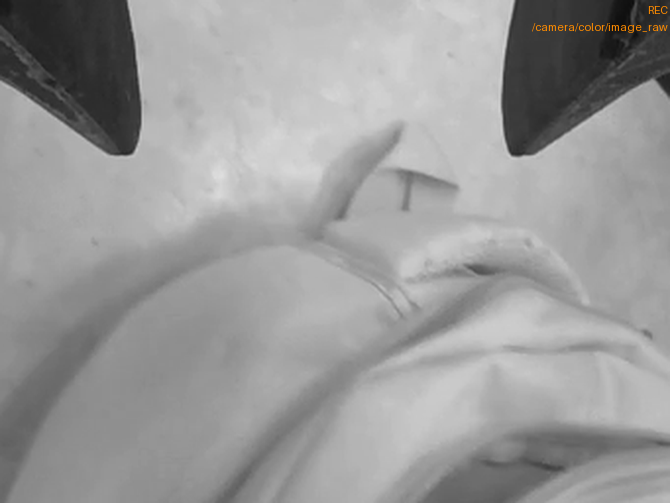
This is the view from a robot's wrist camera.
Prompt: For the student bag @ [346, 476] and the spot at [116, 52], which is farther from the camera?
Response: the student bag @ [346, 476]

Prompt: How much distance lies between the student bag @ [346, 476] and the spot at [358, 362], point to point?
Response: ~3.6cm

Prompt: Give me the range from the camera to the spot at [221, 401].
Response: ~23.9cm

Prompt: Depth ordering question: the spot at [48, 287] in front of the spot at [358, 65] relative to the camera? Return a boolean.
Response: true

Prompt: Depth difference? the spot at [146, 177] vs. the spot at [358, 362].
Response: ~6.1cm

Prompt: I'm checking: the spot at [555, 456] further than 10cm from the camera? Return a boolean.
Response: true

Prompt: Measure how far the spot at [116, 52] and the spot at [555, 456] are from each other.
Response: ~19.6cm

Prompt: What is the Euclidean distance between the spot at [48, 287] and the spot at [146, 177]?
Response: ~5.1cm

